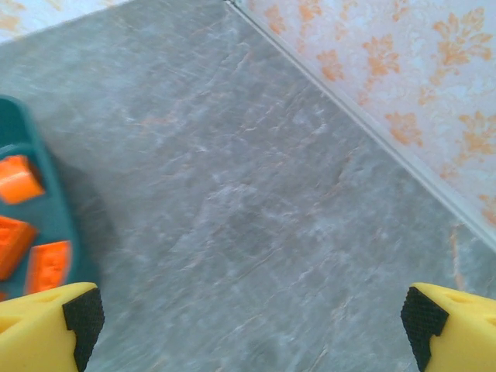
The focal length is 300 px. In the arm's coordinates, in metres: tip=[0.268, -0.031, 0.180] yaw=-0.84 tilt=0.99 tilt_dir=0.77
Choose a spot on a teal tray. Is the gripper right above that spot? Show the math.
Teal tray: at (47, 212)
Where the gripper would land: (262, 336)
Gap right in the picture ≈ -0.210 m
Gap up in the picture ≈ 0.108 m
Picture right, in the arm's axes = (cos(yaw), sin(yaw)) = (cos(-0.84), sin(-0.84)) = (0.667, -0.745)
Picture up, in the arm's axes = (-sin(yaw), cos(yaw)) = (0.745, 0.667)
Move = gap right × picture right + gap up × picture up = -0.210 × (0.667, -0.745) + 0.108 × (0.745, 0.667) = (-0.060, 0.228) m
Goal = tip + move = (0.268, -0.031) + (-0.060, 0.228) = (0.208, 0.197) m
Length of the move = √((-0.060)² + 0.228²) = 0.236 m
Lined up (within 0.02 m)? 0.236 ≥ 0.02, so no
